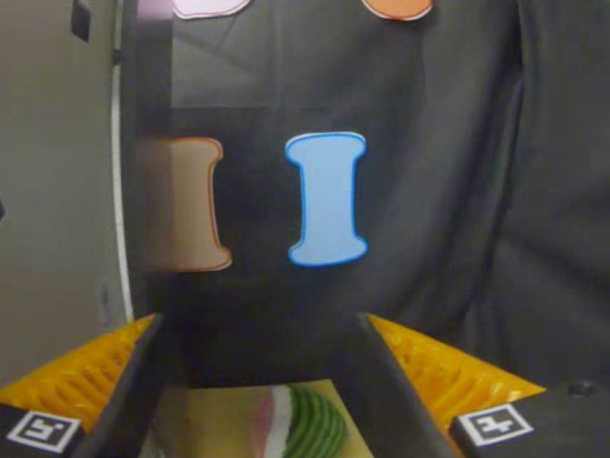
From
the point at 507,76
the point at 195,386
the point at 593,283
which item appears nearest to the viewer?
the point at 593,283

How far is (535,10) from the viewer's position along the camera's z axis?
2.242 ft

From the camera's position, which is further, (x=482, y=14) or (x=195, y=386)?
(x=195, y=386)

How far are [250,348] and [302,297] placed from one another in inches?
8.14

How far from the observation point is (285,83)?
0.799 m

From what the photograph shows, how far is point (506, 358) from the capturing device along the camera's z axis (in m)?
0.877

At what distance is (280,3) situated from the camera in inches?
29.41

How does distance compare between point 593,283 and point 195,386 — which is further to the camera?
point 195,386

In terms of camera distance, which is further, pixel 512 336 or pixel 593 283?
pixel 512 336

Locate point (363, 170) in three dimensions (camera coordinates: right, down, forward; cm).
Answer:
(12.1, -13.4, 85.9)

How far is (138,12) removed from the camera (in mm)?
323

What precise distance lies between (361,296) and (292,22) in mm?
695

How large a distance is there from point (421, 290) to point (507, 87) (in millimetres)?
550

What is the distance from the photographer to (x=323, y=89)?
0.806m

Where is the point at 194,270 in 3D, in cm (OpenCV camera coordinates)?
(-24.2, 11.1, 91.6)

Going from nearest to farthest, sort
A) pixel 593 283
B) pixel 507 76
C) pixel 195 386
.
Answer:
1. pixel 593 283
2. pixel 507 76
3. pixel 195 386

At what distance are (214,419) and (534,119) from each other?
994 mm

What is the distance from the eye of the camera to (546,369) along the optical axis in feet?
2.473

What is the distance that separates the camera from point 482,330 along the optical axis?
953mm

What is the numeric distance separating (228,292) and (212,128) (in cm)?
41.7

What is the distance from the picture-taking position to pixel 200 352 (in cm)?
99.3

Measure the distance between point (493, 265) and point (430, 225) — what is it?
0.212m

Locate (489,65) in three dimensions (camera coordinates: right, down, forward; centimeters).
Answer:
(39.5, -37.0, 75.9)
